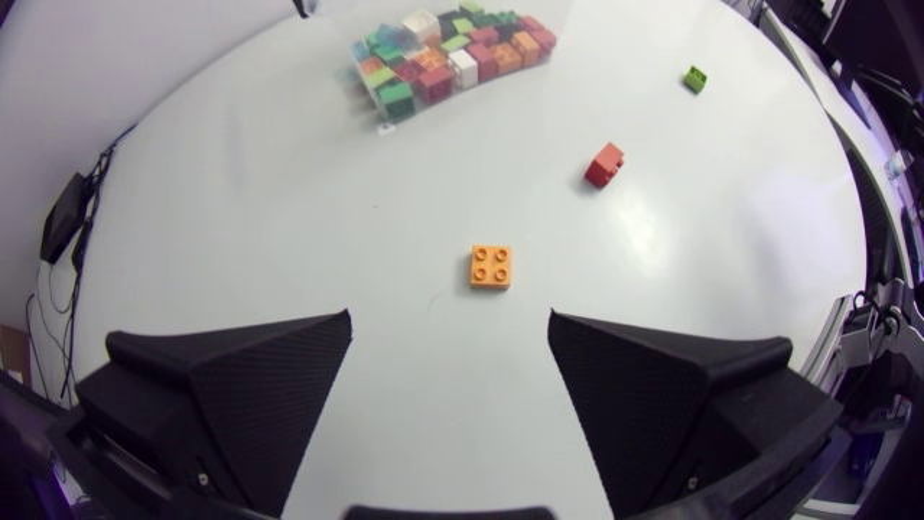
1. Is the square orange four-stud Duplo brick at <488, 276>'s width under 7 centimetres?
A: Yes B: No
A: Yes
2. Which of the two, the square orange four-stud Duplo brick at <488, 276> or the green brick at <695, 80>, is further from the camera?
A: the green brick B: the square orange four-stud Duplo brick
A: the green brick
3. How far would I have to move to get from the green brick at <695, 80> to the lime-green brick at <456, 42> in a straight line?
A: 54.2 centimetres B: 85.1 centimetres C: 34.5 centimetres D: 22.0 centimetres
C: 34.5 centimetres
